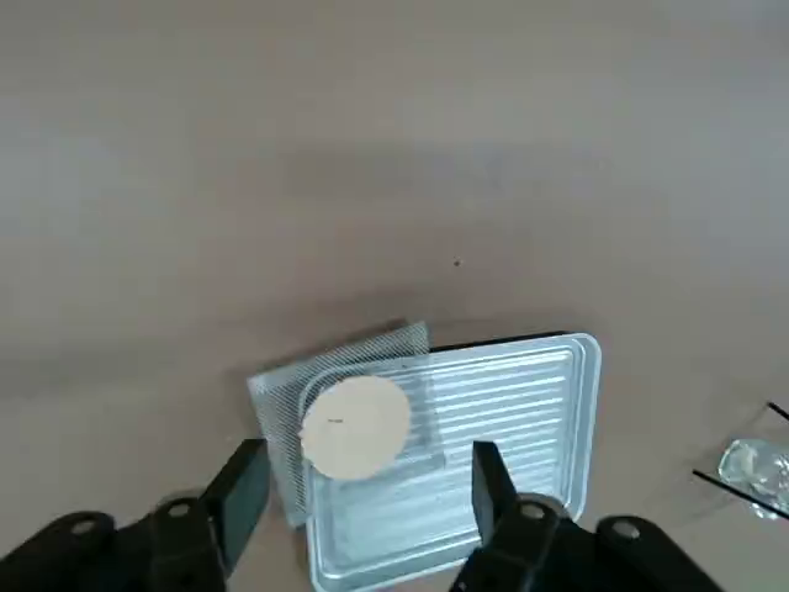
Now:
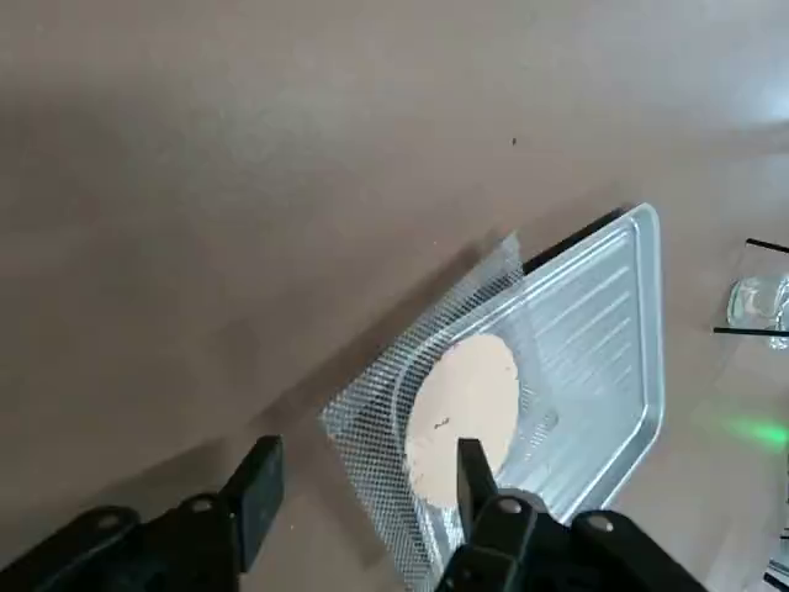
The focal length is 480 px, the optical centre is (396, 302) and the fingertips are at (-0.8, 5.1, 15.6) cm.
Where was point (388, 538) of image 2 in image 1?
[279, 475]
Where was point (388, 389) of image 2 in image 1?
[298, 384]
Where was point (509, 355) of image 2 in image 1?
[406, 402]
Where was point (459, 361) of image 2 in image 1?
[357, 389]
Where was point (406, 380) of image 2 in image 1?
[314, 385]
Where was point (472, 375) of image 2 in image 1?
[367, 401]
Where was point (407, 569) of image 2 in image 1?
[288, 502]
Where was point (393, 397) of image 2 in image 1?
[303, 392]
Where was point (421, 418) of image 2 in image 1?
[318, 411]
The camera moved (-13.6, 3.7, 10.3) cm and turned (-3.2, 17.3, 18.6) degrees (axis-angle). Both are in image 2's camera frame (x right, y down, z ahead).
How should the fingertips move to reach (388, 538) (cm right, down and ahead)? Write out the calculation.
Same point in image 1: (279, 475)
Lens distortion: small
Corrected for the turn = (279, 475) rotated by (3.2, -17.3, -18.6) degrees = (182, 518)
Parallax in x = 182 − 388 = -206 px
Pixels from centre = 182 − 396 = -214 px
Depth = (focal length × move right − pixels from centre × move ahead) / parallax = (480 × (-13.6) − (-214) × 10.3) / (-206) = (-6528 − (-2204.2)) / (-206) = -4323.8 / (-206) = 21.0 cm
Right of the camera = (x − centre x) × depth / focal length = (388 − 396) × 21.0 / 480 = -0.3 cm
Down from the camera = (y − centre y) × depth / focal length = (538 − 302) × 21.0 / 480 = 10.3 cm
From the fingertips = (right, down, depth) − fingertips = (-0.3, 10.3, 21.0) − (-0.8, 5.1, 15.6) = (0.5, 5.2, 5.4) cm
Would closing now pinch that exact spot? no
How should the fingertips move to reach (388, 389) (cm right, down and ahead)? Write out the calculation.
Same point in image 1: (298, 384)
Lens distortion: small
Corrected for the turn = (298, 384) rotated by (3.2, -17.3, -18.6) degrees = (168, 419)
Parallax in x = 168 − 388 = -220 px
Pixels from centre = 168 − 396 = -228 px
Depth = (focal length × move right − pixels from centre × move ahead) / parallax = (480 × (-13.6) − (-228) × 10.3) / (-220) = (-6528 − (-2348.4)) / (-220) = -4179.6 / (-220) = 19.0 cm
Right of the camera = (x − centre x) × depth / focal length = (388 − 396) × 19.0 / 480 = -0.3 cm
Down from the camera = (y − centre y) × depth / focal length = (389 − 302) × 19.0 / 480 = 3.4 cm
From the fingertips = (right, down, depth) − fingertips = (-0.3, 3.4, 19.0) − (-0.8, 5.1, 15.6) = (0.5, -1.7, 3.4) cm
Would closing now pinch that exact spot? no
